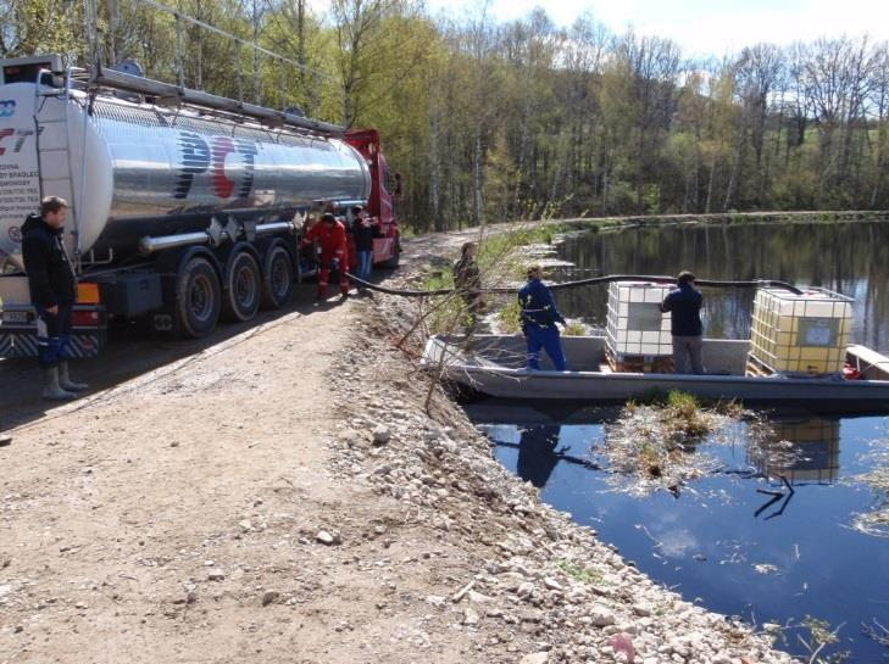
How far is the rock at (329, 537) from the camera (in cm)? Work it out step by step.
Edges: (314, 535), (341, 542)
True size: about 17.2 cm
Size in pixels = sqrt((341 - 314)^2 + (542 - 535)^2) = 28 px
Focal length: about 800 px
Distance = focal length * true size / size in pixels = 800 * 17.2 / 28 = 491.4 cm
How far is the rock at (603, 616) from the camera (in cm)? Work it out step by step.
Edges: (589, 616), (615, 616)
True size: about 14.9 cm
Size in pixels = 615 - 589 = 26 px
Distance = focal length * true size / size in pixels = 800 * 14.9 / 26 = 458.5 cm
